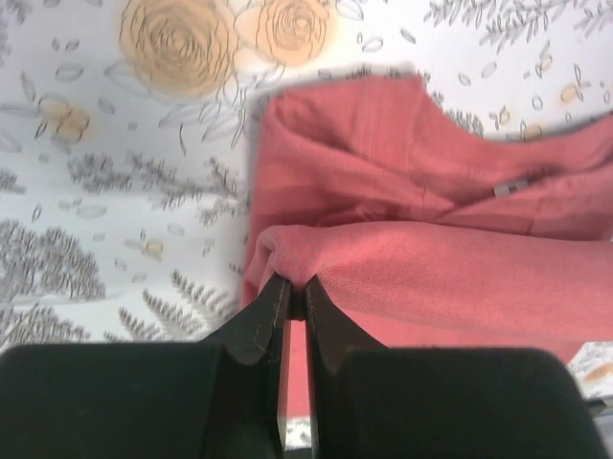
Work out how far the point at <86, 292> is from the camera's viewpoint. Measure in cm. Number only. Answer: 18.6
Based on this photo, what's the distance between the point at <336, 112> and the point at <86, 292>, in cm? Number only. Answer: 14.8
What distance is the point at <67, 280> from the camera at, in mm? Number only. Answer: 179
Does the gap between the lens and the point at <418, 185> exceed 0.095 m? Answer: yes
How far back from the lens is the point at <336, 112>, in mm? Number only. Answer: 156
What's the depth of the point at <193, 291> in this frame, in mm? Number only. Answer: 203
